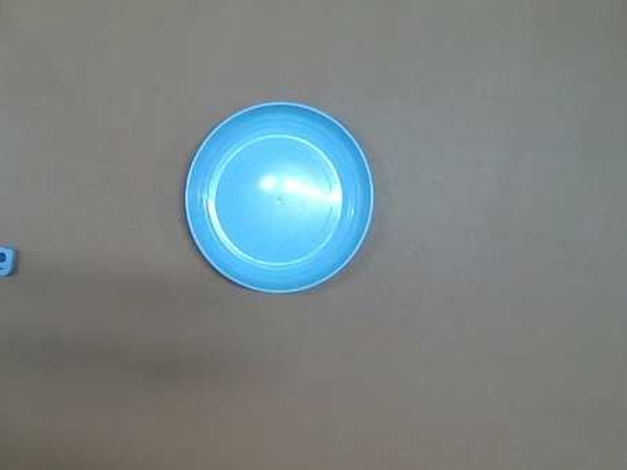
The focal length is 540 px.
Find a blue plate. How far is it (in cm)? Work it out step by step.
Pixel: (280, 180)
Edge pixels: (279, 102), (279, 292)
Span in pixels = 292 - 102 = 190 px
Physical span ~ 19.7 cm
Distance = focal length * physical span / span in pixels = 540 * 19.7 / 190 = 56.0 cm
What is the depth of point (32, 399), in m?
0.633
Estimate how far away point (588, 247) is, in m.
0.584
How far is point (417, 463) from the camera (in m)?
0.628
